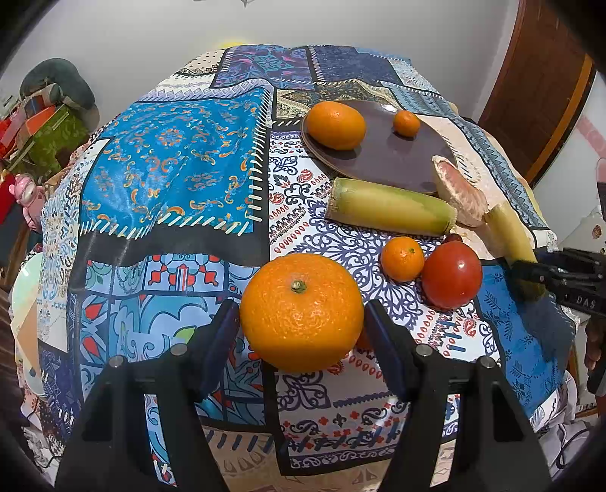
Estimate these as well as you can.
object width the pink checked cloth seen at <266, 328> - pink checked cloth not found
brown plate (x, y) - <390, 158>
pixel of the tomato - <452, 274>
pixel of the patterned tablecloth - <171, 170>
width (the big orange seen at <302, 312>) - 5.9 centimetres
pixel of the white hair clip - not in this picture
